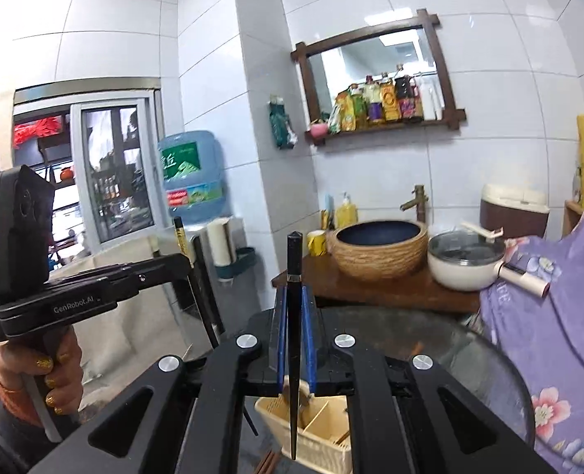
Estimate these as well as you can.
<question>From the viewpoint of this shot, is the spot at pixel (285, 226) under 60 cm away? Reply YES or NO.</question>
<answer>NO</answer>
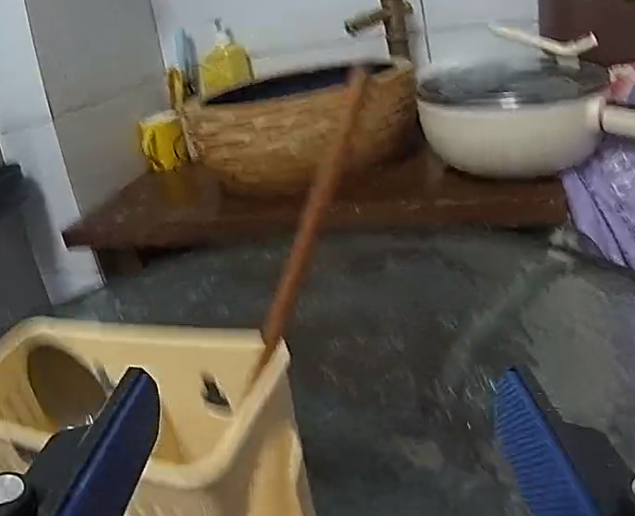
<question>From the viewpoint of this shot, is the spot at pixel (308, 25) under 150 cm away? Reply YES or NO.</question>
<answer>YES</answer>
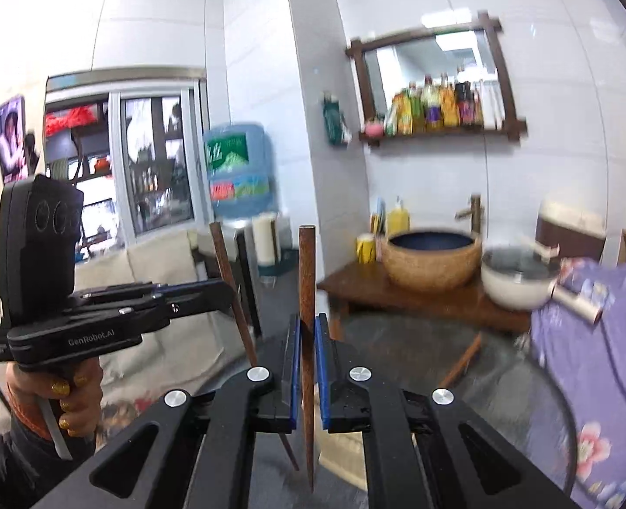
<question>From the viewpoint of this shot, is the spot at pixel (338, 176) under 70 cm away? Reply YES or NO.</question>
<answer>NO</answer>
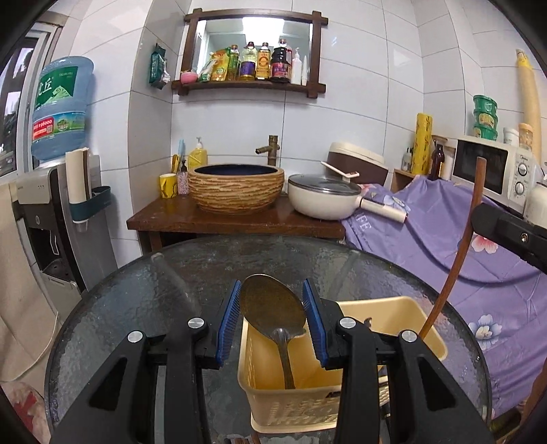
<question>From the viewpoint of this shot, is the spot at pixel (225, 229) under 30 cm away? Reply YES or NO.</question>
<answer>NO</answer>
